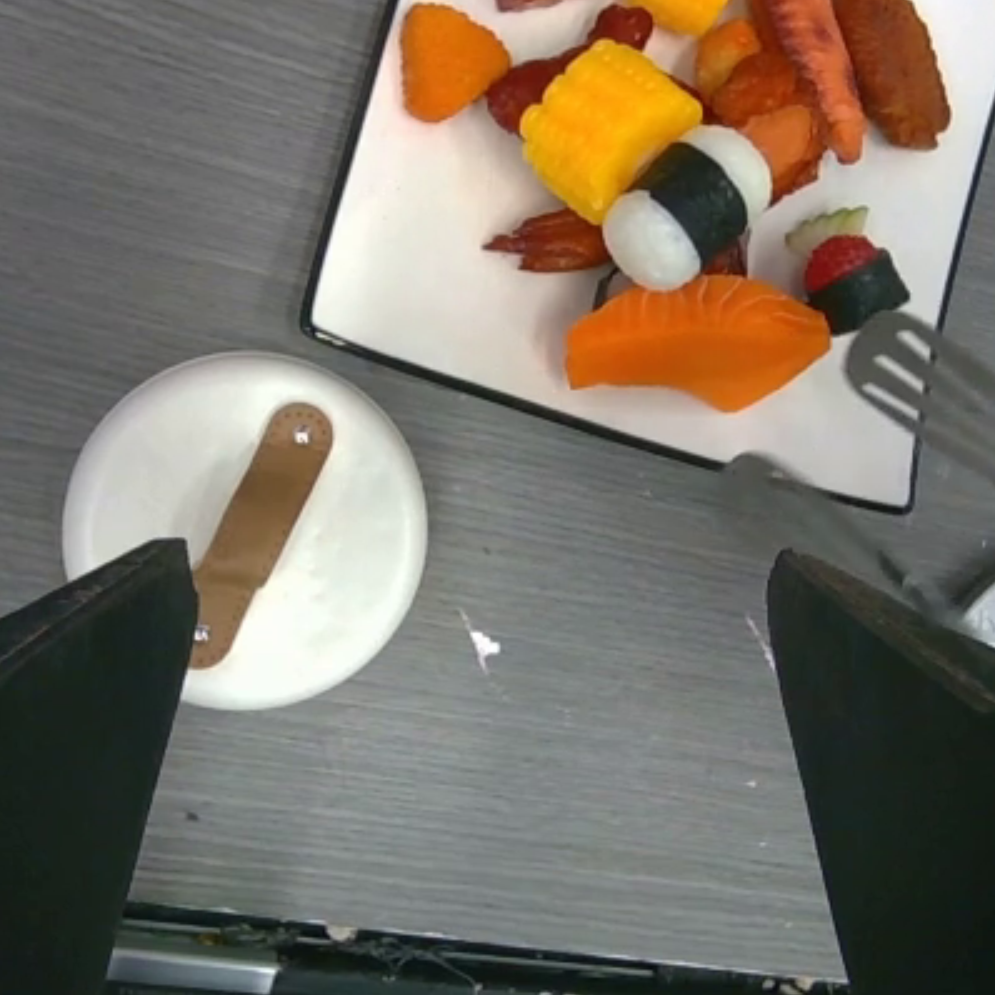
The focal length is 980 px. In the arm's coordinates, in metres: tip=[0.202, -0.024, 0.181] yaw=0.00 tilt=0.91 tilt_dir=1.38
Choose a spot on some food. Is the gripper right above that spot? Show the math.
Food: pixel (901, 88)
Spot straight below the gripper: (366, 510)
Offset right in the image ~ 0.178 m
Offset up in the image ~ 0.141 m
Image right, in the arm's axes = (cos(yaw), sin(yaw)) = (cos(0.00), sin(0.00)) = (1.000, 0.000)
Image up, in the arm's axes = (-sin(yaw), cos(yaw)) = (0.000, 1.000)
Move = offset right * image right + offset up * image up = 0.178 * (1.000, 0.000) + 0.141 * (0.000, 1.000) = (0.178, 0.141) m
Goal = tip + move = (0.202, -0.024) + (0.178, 0.141) = (0.380, 0.117) m
Distance to move = sqrt(0.178**2 + 0.141**2) = 0.227 m
Lined up (within 0.02 m)? 0.227 >= 0.02, so no
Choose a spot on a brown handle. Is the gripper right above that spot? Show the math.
Brown handle: pixel (296, 448)
Spot straight below the gripper: (366, 510)
Offset right in the image ~ -0.021 m
Offset up in the image ~ 0.018 m
Image right, in the arm's axes = (cos(yaw), sin(yaw)) = (cos(0.00), sin(0.00)) = (1.000, 0.000)
Image up, in the arm's axes = (-sin(yaw), cos(yaw)) = (0.000, 1.000)
Move = offset right * image right + offset up * image up = -0.021 * (1.000, 0.000) + 0.018 * (0.000, 1.000) = (-0.021, 0.018) m
Goal = tip + move = (0.202, -0.024) + (-0.021, 0.018) = (0.181, -0.006) m
Distance to move = sqrt((-0.021)**2 + 0.018**2) = 0.028 m
Lined up (within 0.02 m)? 0.028 >= 0.02, so no
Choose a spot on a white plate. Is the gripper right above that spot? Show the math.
White plate: pixel (406, 288)
Spot straight below the gripper: (366, 510)
Offset right in the image ~ 0.012 m
Offset up in the image ~ 0.067 m
Image right, in the arm's axes = (cos(yaw), sin(yaw)) = (cos(0.00), sin(0.00)) = (1.000, 0.000)
Image up, in the arm's axes = (-sin(yaw), cos(yaw)) = (0.000, 1.000)
Move = offset right * image right + offset up * image up = 0.012 * (1.000, 0.000) + 0.067 * (0.000, 1.000) = (0.012, 0.067) m
Goal = tip + move = (0.202, -0.024) + (0.012, 0.067) = (0.214, 0.043) m
Distance to move = sqrt(0.012**2 + 0.067**2) = 0.068 m
Lined up (within 0.02 m)? 0.068 >= 0.02, so no
